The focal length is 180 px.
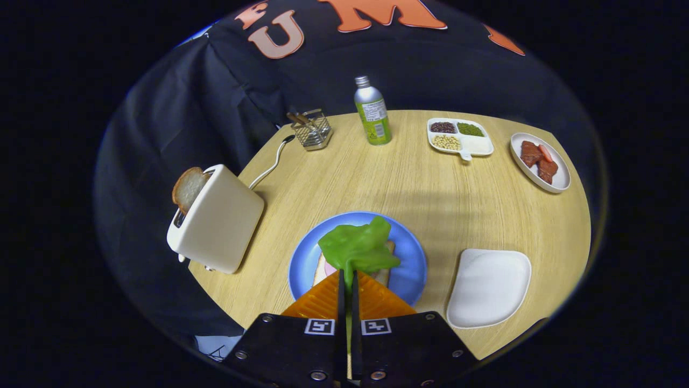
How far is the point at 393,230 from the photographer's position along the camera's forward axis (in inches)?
9.92

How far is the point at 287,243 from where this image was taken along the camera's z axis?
325mm

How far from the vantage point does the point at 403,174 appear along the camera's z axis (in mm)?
344

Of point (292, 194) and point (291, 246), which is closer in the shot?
point (291, 246)

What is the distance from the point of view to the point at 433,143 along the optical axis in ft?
1.154

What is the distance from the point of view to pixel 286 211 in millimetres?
382

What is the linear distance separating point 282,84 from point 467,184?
0.955 m

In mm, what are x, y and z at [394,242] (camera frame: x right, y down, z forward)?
(67, 70, 247)

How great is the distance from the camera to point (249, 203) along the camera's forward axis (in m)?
0.344

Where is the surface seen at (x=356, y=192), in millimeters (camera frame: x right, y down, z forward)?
(15, -20, 355)

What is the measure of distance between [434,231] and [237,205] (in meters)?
0.373

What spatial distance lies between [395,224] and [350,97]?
66.3 centimetres

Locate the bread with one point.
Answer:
(383, 275)

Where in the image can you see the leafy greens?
(359, 248)

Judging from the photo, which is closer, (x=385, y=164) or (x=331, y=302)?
(x=331, y=302)

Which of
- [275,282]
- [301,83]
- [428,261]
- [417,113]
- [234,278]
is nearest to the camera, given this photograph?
[428,261]

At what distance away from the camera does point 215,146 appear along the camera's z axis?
747mm

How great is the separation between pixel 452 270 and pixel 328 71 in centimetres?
81.9

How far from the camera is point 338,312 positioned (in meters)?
0.080
